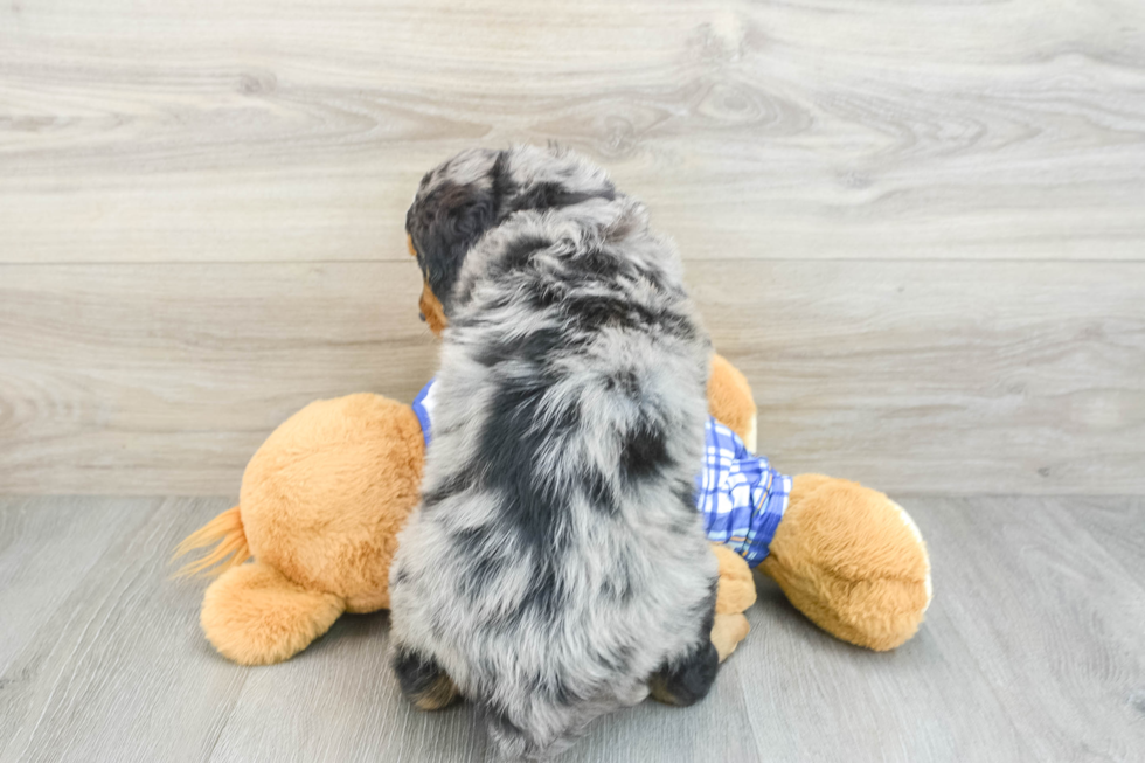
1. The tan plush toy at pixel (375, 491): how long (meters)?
That's around 0.410 meters.
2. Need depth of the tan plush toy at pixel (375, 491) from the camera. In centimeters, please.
Its depth is about 55.2 centimeters.
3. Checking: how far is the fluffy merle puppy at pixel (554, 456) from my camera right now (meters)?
Its depth is about 0.438 meters.
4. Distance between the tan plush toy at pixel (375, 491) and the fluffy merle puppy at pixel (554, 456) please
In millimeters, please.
About 154 millimeters, straight-line.
